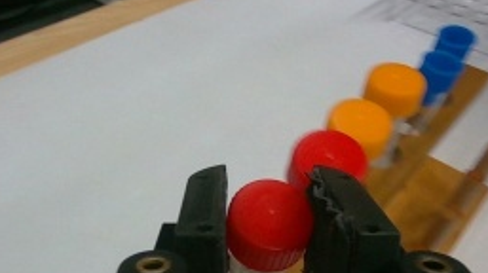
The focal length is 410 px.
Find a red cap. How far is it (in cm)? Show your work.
Pixel: (270, 218)
Opposite edges: (269, 181), (269, 272)
Apparent span = 272 - 181 = 91 px
True span: about 2.1 cm
Depth = focal length * true span / apparent span = 410 * 2.1 / 91 = 9.5 cm
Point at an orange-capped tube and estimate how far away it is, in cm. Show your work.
Pixel: (359, 118)
Opposite edges: (338, 105), (387, 143)
Apparent span = sqrt((387 - 338)^2 + (143 - 105)^2) = 62 px
True span: about 2.0 cm
Depth = focal length * true span / apparent span = 410 * 2.0 / 62 = 13.2 cm
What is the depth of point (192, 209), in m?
0.09
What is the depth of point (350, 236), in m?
0.07
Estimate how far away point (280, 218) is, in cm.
9.4
